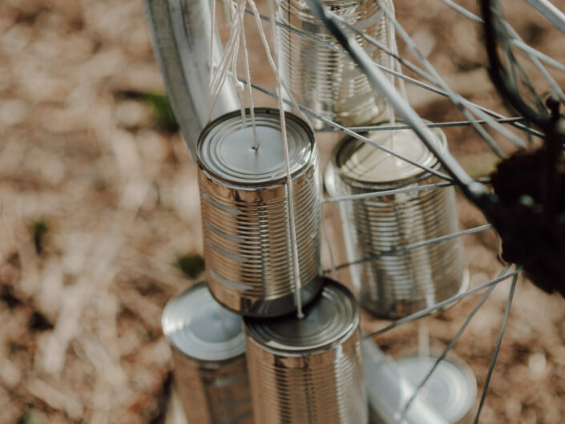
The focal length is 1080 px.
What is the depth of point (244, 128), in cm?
68.2
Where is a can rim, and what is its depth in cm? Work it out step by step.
Location: (259, 181)
Endpoints: (195, 155), (315, 141)
Size in pixels = sqrt((315 - 195)**2 + (155 - 141)**2) = 121 px
Actual size ~ 7.5 cm
Distance = focal length * actual size / size in pixels = 1080 * 7.5 / 121 = 66.9 cm
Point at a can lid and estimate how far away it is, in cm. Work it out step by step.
Location: (240, 151)
Endpoints: (196, 151), (313, 142)
Size in pixels = sqrt((313 - 196)**2 + (151 - 142)**2) = 117 px
Actual size ~ 7.2 cm
Distance = focal length * actual size / size in pixels = 1080 * 7.2 / 117 = 66.5 cm
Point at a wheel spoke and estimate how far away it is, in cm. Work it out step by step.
Location: (349, 132)
Endpoints: (237, 78), (450, 180)
Size in pixels = sqrt((450 - 237)**2 + (180 - 78)**2) = 236 px
Actual size ~ 15.1 cm
Distance = focal length * actual size / size in pixels = 1080 * 15.1 / 236 = 69.1 cm
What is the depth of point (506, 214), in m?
0.51
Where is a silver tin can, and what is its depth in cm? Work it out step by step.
Location: (258, 212)
Endpoints: (255, 110), (264, 315)
Size in pixels = sqrt((264 - 255)**2 + (315 - 110)**2) = 205 px
Actual size ~ 12.7 cm
Distance = focal length * actual size / size in pixels = 1080 * 12.7 / 205 = 66.9 cm
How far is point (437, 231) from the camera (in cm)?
77.0
